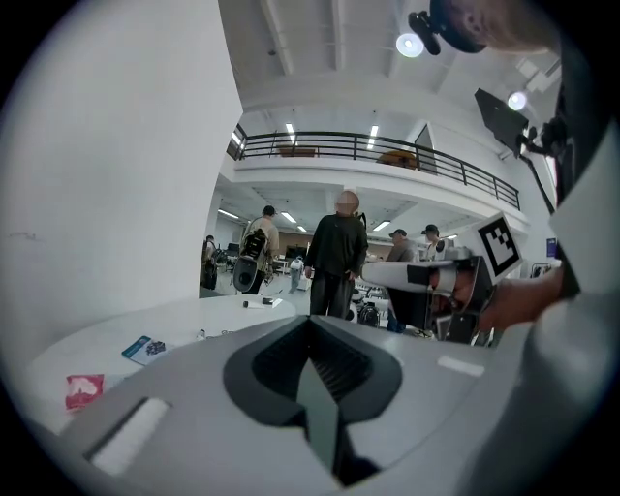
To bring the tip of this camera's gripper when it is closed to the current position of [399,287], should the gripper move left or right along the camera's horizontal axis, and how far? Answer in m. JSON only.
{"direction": "right", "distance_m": 0.091}

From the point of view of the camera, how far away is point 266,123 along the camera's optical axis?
4.80 meters

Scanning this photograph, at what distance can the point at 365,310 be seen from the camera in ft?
6.70

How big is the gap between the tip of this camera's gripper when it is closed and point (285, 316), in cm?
68.0

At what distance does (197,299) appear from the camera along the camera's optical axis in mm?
652

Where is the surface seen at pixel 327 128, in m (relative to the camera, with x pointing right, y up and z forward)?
(0.738, 4.801, 4.893)

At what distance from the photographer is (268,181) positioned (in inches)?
102.30

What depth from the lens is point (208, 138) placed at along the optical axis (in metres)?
0.60

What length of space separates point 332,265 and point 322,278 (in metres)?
0.18

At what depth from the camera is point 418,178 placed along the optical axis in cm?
212.6

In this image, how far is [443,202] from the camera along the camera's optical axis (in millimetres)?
2092

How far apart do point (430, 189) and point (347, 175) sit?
1606mm

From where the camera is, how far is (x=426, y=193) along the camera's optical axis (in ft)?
7.09

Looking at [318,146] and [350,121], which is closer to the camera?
[318,146]

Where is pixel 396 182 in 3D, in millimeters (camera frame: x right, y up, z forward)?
(1530, 1150, 2228)

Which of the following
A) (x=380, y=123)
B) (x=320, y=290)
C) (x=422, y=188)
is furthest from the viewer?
(x=380, y=123)

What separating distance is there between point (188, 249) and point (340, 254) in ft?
4.12

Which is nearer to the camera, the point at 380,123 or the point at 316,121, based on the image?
the point at 380,123

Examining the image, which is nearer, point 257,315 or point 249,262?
point 257,315

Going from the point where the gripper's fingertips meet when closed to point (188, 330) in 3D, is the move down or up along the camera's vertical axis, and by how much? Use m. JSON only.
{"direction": "down", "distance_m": 0.238}

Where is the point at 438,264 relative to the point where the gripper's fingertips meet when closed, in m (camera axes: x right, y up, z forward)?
(0.127, 0.036, 0.014)

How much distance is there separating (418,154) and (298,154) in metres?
2.54

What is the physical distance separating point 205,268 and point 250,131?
588.4 cm

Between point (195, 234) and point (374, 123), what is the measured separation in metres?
6.12

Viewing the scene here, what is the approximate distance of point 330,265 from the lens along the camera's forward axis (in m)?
1.47

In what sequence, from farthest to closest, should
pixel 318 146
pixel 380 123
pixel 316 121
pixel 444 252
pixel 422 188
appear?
pixel 316 121
pixel 380 123
pixel 318 146
pixel 422 188
pixel 444 252

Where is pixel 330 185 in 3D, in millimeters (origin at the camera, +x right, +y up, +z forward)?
(377, 1107, 2461)
